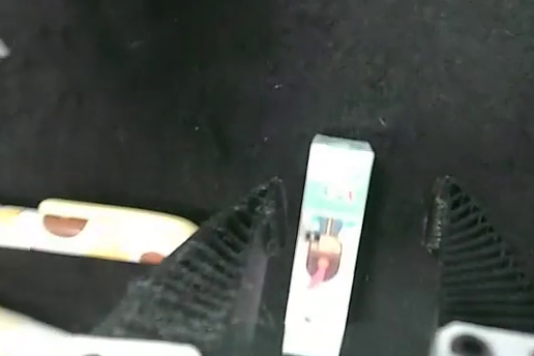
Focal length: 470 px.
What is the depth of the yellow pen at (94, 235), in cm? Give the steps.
True size ≈ 1.5 cm
Edge pixels: (92, 256), (98, 204)
Size in the image = √((98 - 92)² + (256 - 204)²) = 52 px
Distance = focal length × true size / size in the image = 470 × 1.5 / 52 = 13.6 cm
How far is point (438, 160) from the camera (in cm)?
13.9
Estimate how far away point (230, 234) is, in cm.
11.1
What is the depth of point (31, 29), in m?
0.140
